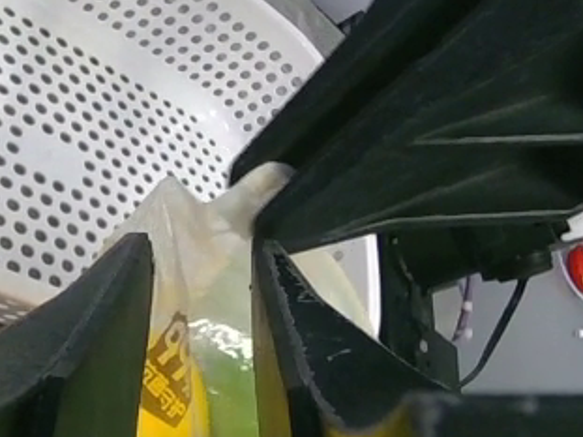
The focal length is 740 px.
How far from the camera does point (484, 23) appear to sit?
13.5 cm

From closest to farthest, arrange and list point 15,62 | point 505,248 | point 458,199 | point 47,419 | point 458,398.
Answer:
point 458,398 → point 47,419 → point 458,199 → point 15,62 → point 505,248

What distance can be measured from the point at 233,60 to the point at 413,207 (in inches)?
13.38

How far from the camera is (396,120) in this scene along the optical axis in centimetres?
14.0

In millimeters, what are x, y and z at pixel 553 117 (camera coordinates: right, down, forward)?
(55, -22, 158)

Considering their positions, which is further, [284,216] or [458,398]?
[284,216]

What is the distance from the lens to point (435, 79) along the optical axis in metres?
0.138

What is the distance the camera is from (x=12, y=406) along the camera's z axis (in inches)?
2.45

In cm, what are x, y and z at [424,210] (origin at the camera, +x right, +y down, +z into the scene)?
(2.9, -0.2, 16.6)

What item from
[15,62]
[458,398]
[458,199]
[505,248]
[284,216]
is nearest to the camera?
[458,398]

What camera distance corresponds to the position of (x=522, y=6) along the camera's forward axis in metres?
0.132

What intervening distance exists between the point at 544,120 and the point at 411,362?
1.484 ft

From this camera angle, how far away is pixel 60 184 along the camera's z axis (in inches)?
15.17

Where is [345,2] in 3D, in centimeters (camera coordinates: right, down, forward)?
(5.8, -23.1, 77.9)

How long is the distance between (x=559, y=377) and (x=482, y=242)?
0.330m

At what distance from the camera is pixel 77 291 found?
0.356 feet

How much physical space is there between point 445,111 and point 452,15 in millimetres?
20

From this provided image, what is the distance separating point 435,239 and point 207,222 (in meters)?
0.473

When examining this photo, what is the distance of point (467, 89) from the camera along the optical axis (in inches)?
5.41

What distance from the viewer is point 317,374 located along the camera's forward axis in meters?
0.082

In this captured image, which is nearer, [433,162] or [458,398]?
[458,398]

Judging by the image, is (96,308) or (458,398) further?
(96,308)

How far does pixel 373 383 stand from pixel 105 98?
1.270 ft
